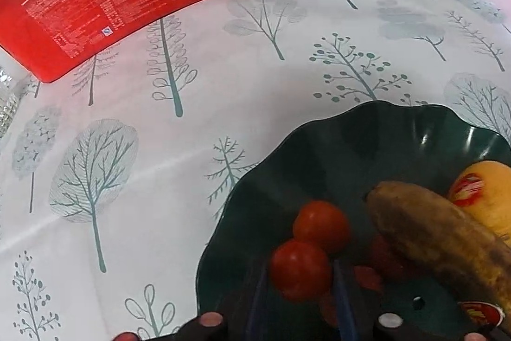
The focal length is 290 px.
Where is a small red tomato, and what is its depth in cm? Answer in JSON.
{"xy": [298, 266], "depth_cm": 10.8}
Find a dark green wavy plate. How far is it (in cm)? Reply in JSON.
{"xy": [334, 159], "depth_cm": 16.1}
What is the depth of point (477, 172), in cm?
13.0
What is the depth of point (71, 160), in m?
0.187
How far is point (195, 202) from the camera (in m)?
0.174
